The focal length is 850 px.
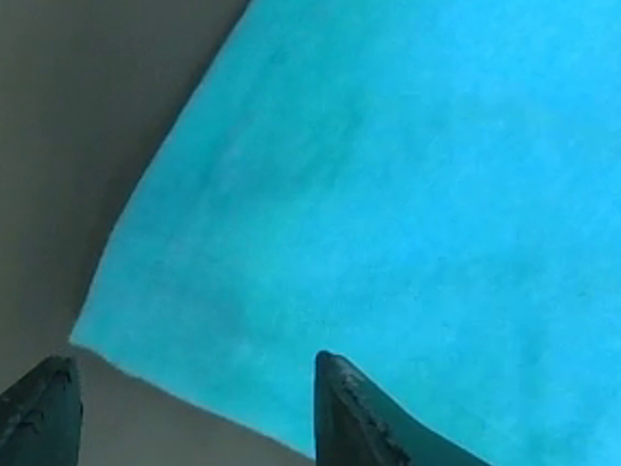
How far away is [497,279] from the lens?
0.20 m

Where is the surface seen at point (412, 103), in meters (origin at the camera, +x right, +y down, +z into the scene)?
(0.022, -0.028, 0.192)

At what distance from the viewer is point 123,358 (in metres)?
0.18

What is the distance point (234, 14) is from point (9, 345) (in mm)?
88

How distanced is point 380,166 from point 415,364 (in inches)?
1.77

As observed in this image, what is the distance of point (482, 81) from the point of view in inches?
7.67

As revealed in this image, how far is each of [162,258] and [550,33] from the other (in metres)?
0.10

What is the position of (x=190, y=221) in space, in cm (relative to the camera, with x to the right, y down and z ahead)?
(-2.6, -0.3, 18.4)

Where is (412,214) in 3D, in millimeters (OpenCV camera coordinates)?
(22, -4, 193)

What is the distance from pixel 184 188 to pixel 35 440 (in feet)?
0.29

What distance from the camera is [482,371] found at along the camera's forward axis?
19.8 centimetres

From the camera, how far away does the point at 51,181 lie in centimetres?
18.1

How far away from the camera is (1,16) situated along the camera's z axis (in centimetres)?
17.8

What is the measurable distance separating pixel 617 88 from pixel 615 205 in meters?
0.03

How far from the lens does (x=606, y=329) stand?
0.665ft

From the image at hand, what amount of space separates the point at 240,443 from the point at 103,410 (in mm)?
32

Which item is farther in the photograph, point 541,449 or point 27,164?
point 541,449

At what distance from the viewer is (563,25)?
0.20 metres

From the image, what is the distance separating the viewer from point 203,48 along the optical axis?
0.19 meters
